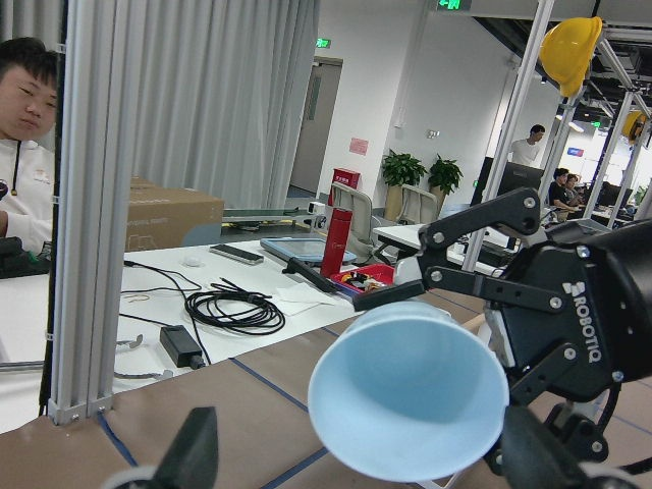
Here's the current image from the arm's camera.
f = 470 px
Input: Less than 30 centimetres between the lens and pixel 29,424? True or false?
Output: False
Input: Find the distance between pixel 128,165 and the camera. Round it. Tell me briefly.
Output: The picture puts pixel 128,165 at a depth of 50 centimetres.
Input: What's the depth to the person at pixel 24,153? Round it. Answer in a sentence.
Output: The person at pixel 24,153 has a depth from the camera of 138 centimetres.
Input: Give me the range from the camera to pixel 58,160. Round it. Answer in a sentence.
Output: The estimated depth of pixel 58,160 from the camera is 48 centimetres.
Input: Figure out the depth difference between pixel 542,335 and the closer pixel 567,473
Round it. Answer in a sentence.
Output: Measured from the camera, pixel 542,335 sits behind pixel 567,473 by 13 centimetres.
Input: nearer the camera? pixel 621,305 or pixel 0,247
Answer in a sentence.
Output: Of pixel 621,305 and pixel 0,247, the one in front from the camera's view is pixel 621,305.
